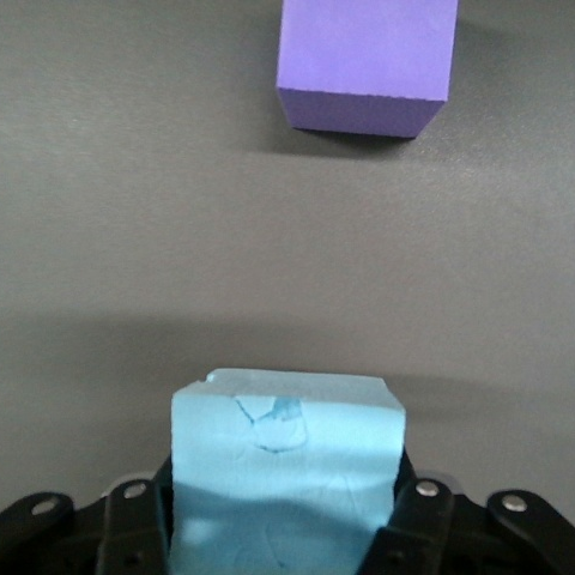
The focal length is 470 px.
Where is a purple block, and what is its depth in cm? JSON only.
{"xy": [364, 65], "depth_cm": 16.4}
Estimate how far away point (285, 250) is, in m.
0.229
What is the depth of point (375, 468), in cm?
11.7
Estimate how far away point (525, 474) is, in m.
0.235
